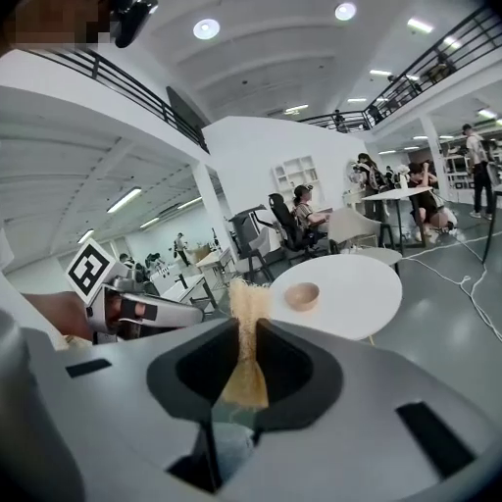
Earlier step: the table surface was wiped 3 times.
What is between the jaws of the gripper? The gripper is holding a tan, bristly object that looks like a brush or small whisk.
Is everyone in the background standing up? No, at least one person is sitting down.
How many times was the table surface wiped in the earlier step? It was wiped 3 times.
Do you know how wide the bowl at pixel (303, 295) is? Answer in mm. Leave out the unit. 116
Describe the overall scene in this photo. A wide-angle view shows a large, bright indoor workspace with white walls, ceiling lights and an upper level with dark railings. A gripper is in the foreground near a round white table, and several people sit or stand among desks and chairs in the background. Cables run across the grey floor on the right.
